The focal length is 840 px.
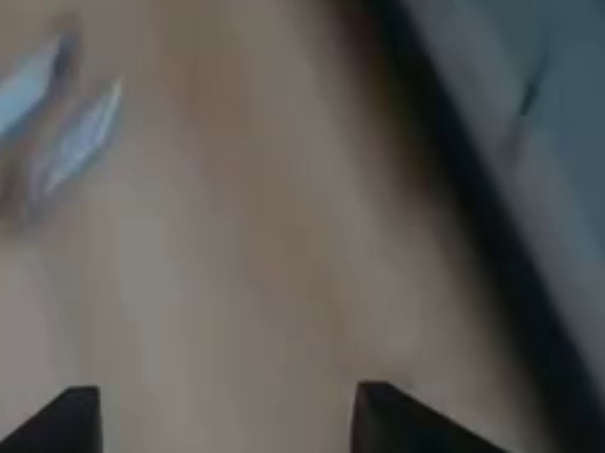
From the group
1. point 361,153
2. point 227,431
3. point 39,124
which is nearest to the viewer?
point 227,431

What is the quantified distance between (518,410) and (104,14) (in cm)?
18.6

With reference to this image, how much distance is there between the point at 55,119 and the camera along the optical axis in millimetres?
267

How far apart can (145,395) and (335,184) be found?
95 millimetres

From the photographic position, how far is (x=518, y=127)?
0.967 feet

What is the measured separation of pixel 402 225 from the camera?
285 millimetres

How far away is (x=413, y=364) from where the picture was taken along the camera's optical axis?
266 mm

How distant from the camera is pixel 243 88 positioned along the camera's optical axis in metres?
0.291

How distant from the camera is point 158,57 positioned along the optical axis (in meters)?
0.287

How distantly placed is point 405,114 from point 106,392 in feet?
0.462

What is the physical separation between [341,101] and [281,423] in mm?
114

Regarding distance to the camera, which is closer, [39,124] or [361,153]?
[39,124]

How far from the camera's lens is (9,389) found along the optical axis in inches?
9.01

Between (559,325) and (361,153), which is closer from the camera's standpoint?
(559,325)

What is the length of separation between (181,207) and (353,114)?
70 mm

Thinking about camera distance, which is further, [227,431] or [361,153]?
[361,153]

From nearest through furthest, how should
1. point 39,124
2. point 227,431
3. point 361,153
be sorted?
1. point 227,431
2. point 39,124
3. point 361,153

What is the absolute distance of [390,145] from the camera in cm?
29.6

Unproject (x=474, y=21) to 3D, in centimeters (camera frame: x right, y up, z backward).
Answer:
(5.7, 7.1, -31.4)

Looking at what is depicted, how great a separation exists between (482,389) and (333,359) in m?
0.046

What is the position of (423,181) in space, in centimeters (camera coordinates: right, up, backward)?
(3.8, 1.5, -29.3)

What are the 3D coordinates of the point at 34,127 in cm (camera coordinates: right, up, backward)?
(-8.7, 3.3, -26.4)

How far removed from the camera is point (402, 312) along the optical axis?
0.272 metres
